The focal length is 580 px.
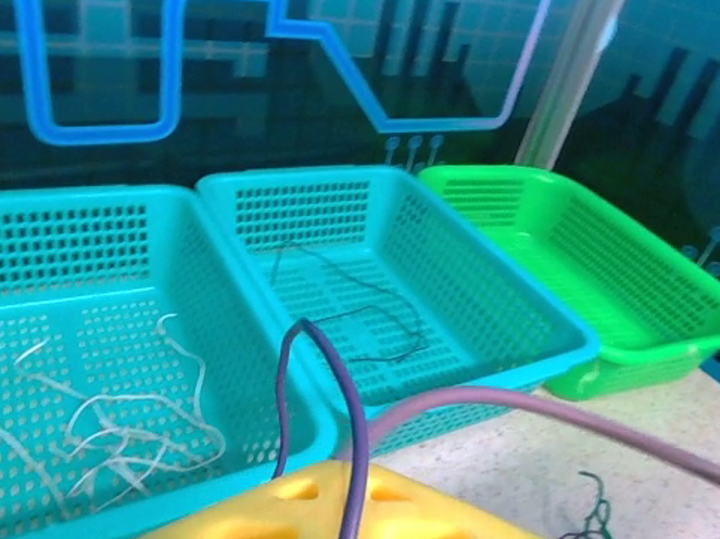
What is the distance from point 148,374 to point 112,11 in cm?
30.9

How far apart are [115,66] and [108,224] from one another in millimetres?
143

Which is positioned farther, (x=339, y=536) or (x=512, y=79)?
(x=512, y=79)

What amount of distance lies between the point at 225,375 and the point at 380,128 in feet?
1.248

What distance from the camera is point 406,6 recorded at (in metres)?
0.635

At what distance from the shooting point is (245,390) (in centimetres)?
43.8

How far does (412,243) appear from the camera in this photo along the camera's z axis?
0.683 metres

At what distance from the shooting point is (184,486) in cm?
41.1

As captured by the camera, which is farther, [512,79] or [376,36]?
[512,79]

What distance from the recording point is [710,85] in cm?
68.8

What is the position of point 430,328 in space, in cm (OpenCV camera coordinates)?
(7.5, 6.4, 63.1)

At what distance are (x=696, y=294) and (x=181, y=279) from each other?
22.30 inches

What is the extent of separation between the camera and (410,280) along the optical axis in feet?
2.240

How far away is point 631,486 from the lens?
1.683ft

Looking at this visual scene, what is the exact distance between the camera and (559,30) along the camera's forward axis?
782 mm

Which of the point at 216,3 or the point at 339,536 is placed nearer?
the point at 339,536

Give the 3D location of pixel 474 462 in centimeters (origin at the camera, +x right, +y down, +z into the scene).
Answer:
(9.8, 16.6, 49.8)
